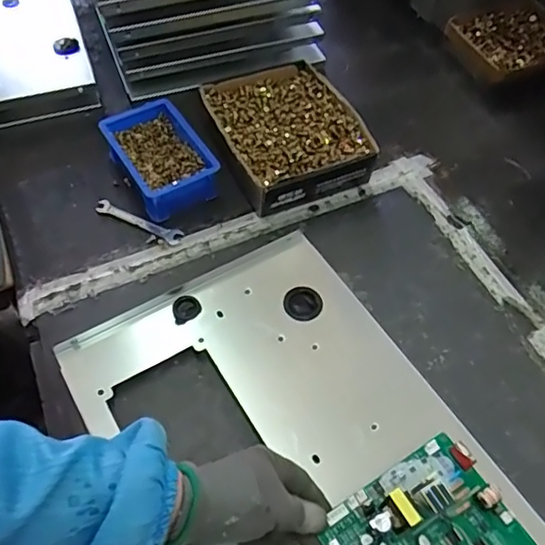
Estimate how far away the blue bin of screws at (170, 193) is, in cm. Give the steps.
Opposite edges: (133, 108), (192, 205)
Physical size across the view ≈ 14.6 cm
Size in pixels = √((192 - 133)² + (205 - 108)²) = 114 px
Focal length ≈ 560 px
Depth = focal length · physical size / size in pixels = 560 · 14.6 / 114 = 71.7 cm
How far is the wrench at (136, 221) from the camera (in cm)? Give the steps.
Opposite edges: (96, 205), (180, 239)
Physical size across the view ≈ 11.2 cm
Size in pixels = √((180 - 96)² + (239 - 205)²) = 91 px
Depth = focal length · physical size / size in pixels = 560 · 11.2 / 91 = 68.9 cm
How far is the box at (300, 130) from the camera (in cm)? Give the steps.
Opposite edges: (226, 155), (357, 111)
Physical size across the view ≈ 18.4 cm
Size in pixels = √((357 - 226)² + (155 - 111)²) = 138 px
Depth = focal length · physical size / size in pixels = 560 · 18.4 / 138 = 74.7 cm
